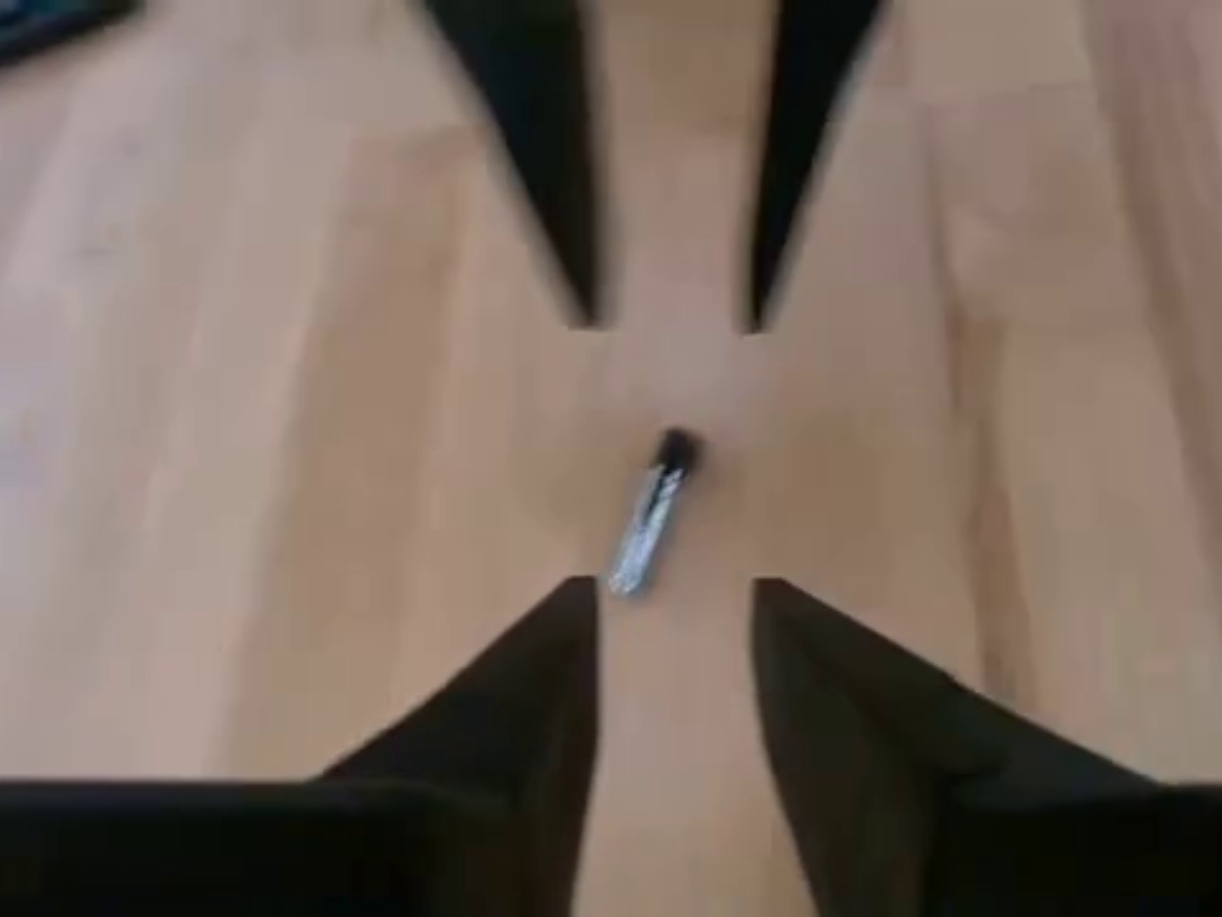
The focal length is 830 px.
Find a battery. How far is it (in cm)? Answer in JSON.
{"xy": [647, 510], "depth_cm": 21.2}
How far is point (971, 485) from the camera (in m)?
0.196
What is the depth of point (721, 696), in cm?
19.1
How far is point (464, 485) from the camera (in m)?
0.230
